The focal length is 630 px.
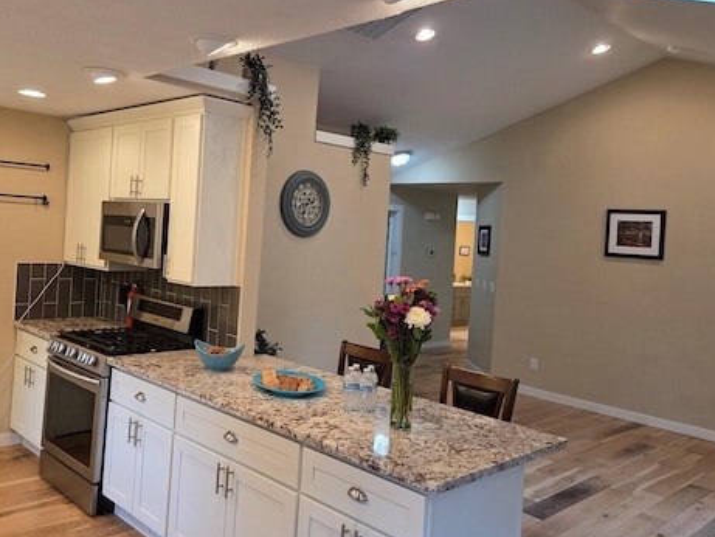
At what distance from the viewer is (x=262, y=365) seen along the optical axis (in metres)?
3.32

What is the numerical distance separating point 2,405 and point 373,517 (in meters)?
3.26

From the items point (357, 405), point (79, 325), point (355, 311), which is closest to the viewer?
point (357, 405)

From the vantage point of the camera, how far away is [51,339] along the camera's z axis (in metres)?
3.62

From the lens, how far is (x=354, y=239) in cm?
535

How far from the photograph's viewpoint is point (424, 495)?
6.12 ft

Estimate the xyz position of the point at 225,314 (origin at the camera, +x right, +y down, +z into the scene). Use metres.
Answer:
(-0.77, 0.27, 3.63)

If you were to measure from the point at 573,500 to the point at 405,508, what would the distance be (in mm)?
2595

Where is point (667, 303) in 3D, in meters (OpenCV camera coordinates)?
(2.85, 0.31, 6.03)

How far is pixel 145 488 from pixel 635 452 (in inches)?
155

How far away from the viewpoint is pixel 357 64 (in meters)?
5.12

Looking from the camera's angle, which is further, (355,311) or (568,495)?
(355,311)

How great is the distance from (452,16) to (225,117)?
7.28ft

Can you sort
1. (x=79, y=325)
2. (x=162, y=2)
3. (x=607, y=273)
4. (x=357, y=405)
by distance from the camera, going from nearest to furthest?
(x=162, y=2) → (x=357, y=405) → (x=79, y=325) → (x=607, y=273)

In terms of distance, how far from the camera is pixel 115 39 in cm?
240

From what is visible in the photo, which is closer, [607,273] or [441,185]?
[607,273]

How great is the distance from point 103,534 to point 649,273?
520 centimetres

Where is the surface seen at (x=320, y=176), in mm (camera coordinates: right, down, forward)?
(-303, -742, 4984)

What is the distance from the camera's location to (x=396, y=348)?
7.28ft

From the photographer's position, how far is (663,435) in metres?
5.81

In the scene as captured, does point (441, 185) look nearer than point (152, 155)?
No

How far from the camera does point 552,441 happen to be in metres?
2.34

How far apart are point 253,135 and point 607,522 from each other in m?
3.03
